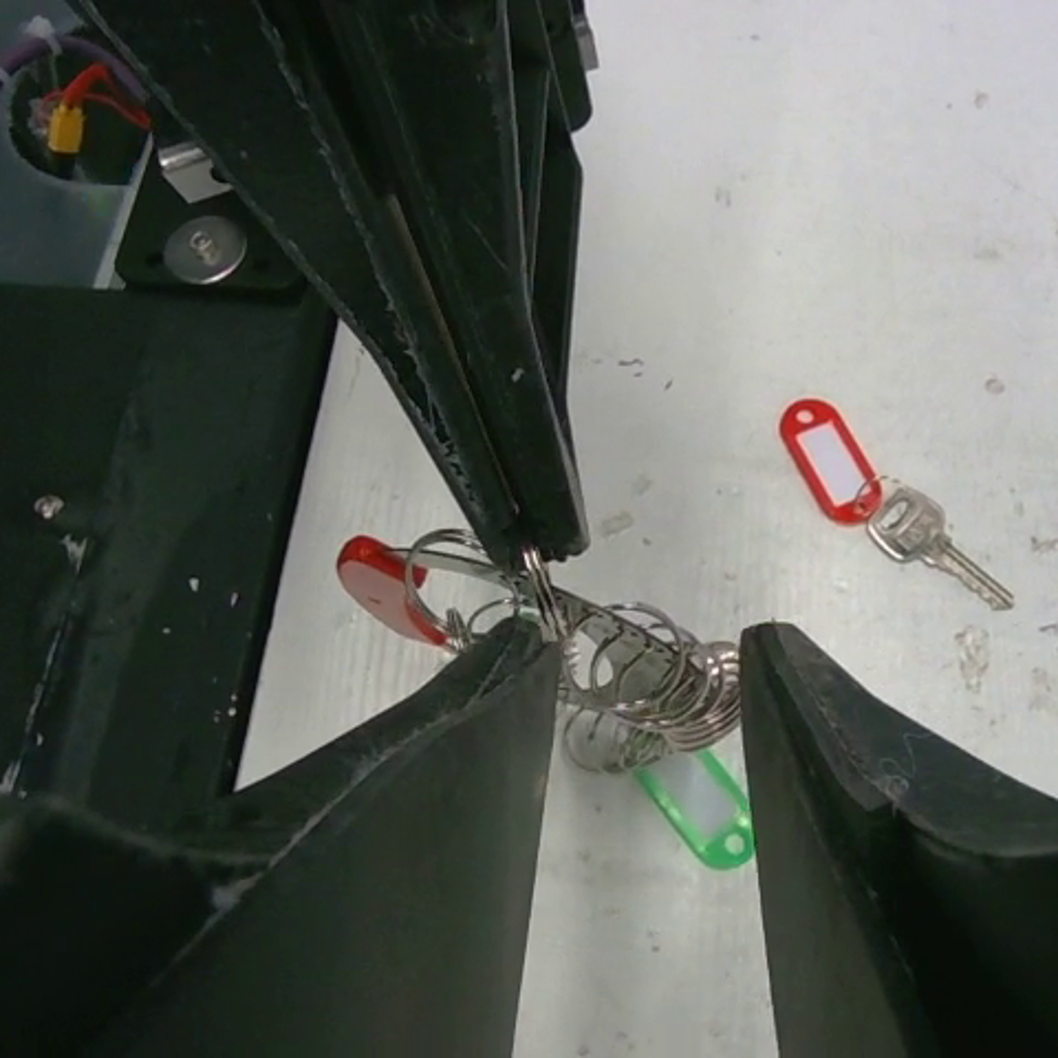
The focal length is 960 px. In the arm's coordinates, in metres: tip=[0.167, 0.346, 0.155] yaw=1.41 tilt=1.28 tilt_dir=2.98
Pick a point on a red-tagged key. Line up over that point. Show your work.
Red-tagged key: at (823, 446)
Spot straight below the gripper: (644, 717)
Gap right in the image ≈ 0.060 m
Gap up in the image ≈ 0.114 m
Image right, in the arm's axes = (cos(yaw), sin(yaw)) = (cos(1.41), sin(1.41)) = (0.160, 0.987)
Image up, in the arm's axes = (-sin(yaw), cos(yaw)) = (-0.987, 0.160)
Move = gap right * image right + gap up * image up = 0.060 * (0.160, 0.987) + 0.114 * (-0.987, 0.160) = (-0.103, 0.077) m
Goal = tip + move = (0.167, 0.346) + (-0.103, 0.077) = (0.064, 0.423) m
Length of the move = sqrt((-0.103)^2 + 0.077^2) = 0.129 m
Lined up to begin with (within 0.02 m)? 0.129 >= 0.02, so no
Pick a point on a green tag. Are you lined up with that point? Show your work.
Green tag: at (693, 787)
Spot straight below the gripper: (644, 717)
Gap right in the image ≈ 0.014 m
Gap up in the image ≈ -0.001 m
Image right, in the arm's axes = (cos(yaw), sin(yaw)) = (cos(1.41), sin(1.41)) = (0.160, 0.987)
Image up, in the arm's axes = (-sin(yaw), cos(yaw)) = (-0.987, 0.160)
Move = gap right * image right + gap up * image up = 0.014 * (0.160, 0.987) + (-0.001) * (-0.987, 0.160) = (0.003, 0.014) m
Goal = tip + move = (0.167, 0.346) + (0.003, 0.014) = (0.170, 0.360) m
Length of the move = sqrt(0.003^2 + 0.014^2) = 0.014 m
Lined up (within 0.02 m)? 0.014 < 0.02, so yes
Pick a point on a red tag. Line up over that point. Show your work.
Red tag: at (369, 560)
Spot straight below the gripper: (644, 717)
Gap right in the image ≈ -0.055 m
Gap up in the image ≈ 0.026 m
Image right, in the arm's axes = (cos(yaw), sin(yaw)) = (cos(1.41), sin(1.41)) = (0.160, 0.987)
Image up, in the arm's axes = (-sin(yaw), cos(yaw)) = (-0.987, 0.160)
Move = gap right * image right + gap up * image up = -0.055 * (0.160, 0.987) + 0.026 * (-0.987, 0.160) = (-0.034, -0.050) m
Goal = tip + move = (0.167, 0.346) + (-0.034, -0.050) = (0.133, 0.296) m
Length of the move = sqrt((-0.034)^2 + (-0.050)^2) = 0.060 m
Lined up to begin with (within 0.02 m)? 0.060 >= 0.02, so no
